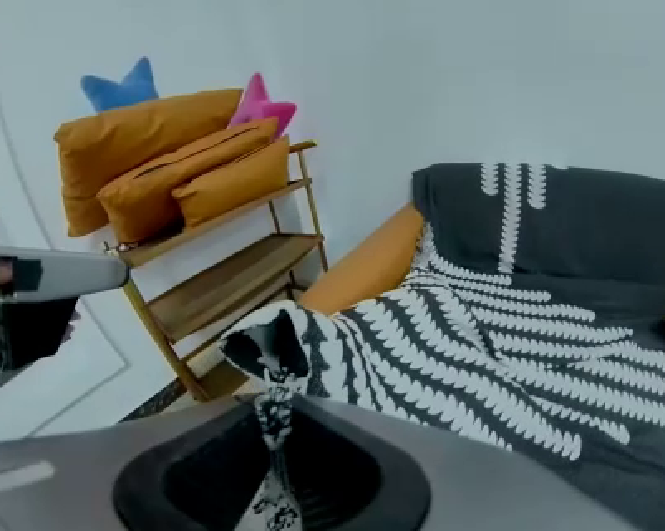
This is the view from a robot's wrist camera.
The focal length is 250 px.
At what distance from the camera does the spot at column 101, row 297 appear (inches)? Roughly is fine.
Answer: 23
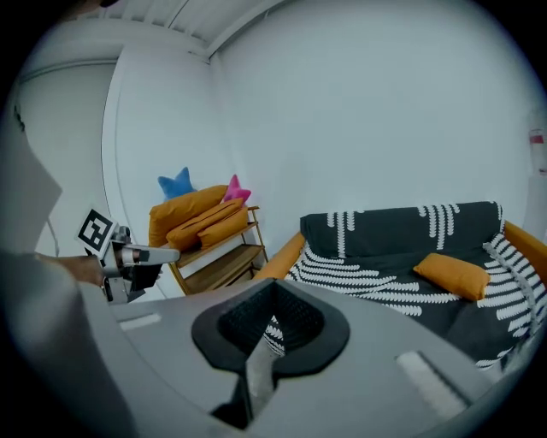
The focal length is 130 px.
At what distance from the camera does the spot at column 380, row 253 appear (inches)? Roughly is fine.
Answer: 26
